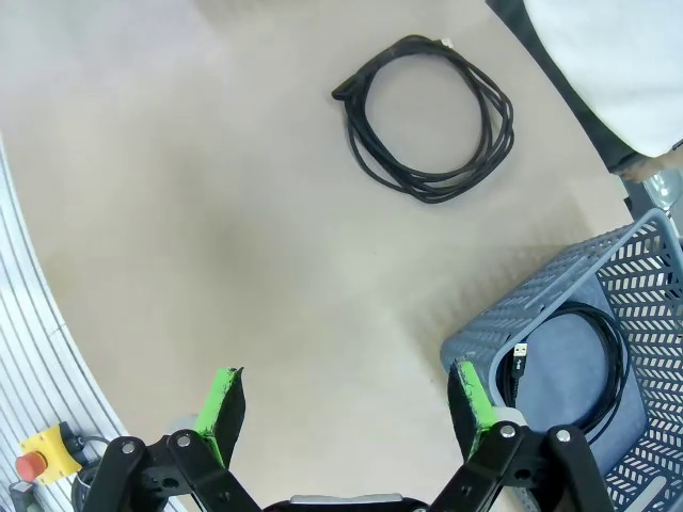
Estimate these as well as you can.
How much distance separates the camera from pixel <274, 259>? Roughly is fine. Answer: That's 34 centimetres.
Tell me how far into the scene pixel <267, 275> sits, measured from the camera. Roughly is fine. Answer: The depth is 34 centimetres.
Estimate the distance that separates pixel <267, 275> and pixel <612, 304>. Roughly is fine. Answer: 37 centimetres
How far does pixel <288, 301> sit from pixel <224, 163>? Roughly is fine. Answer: 14 centimetres
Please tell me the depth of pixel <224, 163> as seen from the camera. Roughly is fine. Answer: About 34 centimetres.
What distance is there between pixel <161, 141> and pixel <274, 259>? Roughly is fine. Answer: That's roughly 16 centimetres.
